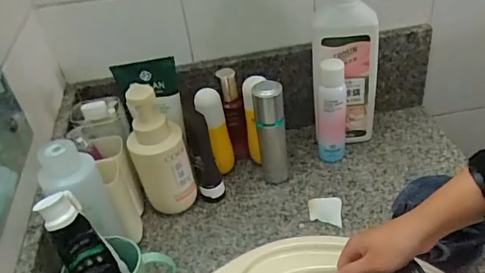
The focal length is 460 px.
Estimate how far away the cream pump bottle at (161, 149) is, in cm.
63.9
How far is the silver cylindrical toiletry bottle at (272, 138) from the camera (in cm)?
68.7
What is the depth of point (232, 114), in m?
0.714
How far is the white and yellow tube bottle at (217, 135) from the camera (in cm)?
70.7
